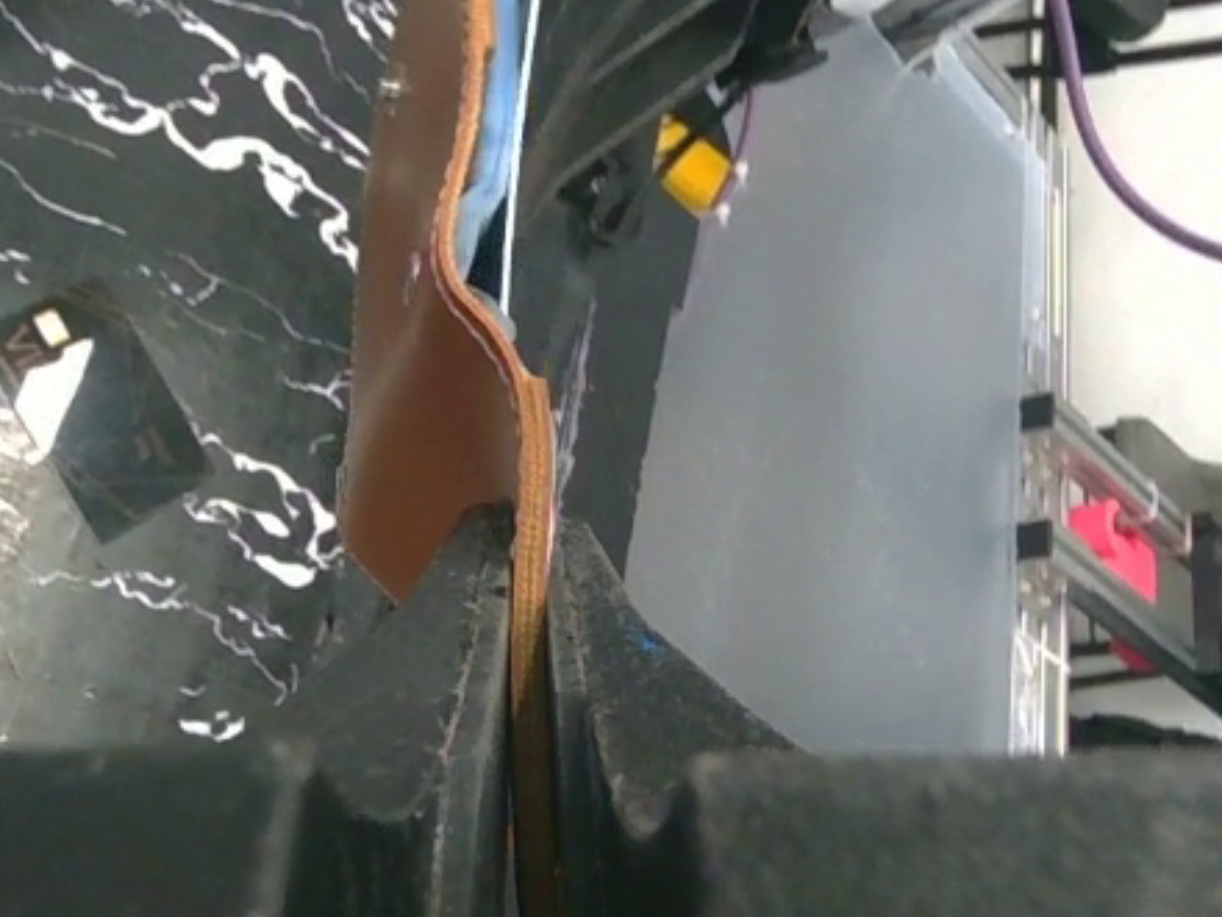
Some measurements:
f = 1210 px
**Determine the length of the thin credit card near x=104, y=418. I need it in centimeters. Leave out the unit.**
8.4

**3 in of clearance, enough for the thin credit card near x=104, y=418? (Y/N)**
Y

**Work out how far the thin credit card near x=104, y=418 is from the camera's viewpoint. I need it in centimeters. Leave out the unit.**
42.6

